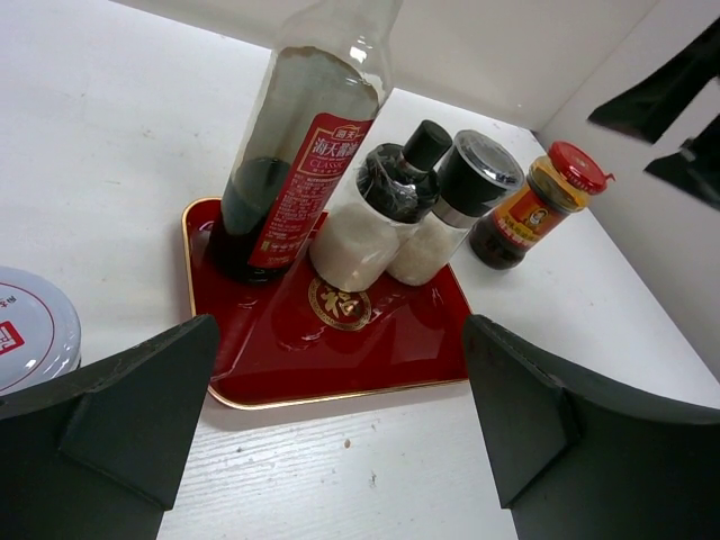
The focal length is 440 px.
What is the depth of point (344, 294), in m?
0.36
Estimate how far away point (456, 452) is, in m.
0.32
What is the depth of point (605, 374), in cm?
46.6
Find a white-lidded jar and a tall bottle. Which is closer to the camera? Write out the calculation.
White-lidded jar: pixel (38, 317), depth ≈ 15.6 cm
Tall bottle: pixel (329, 79), depth ≈ 20.7 cm
Depths: 15.6 < 20.7
Closer to the camera: white-lidded jar
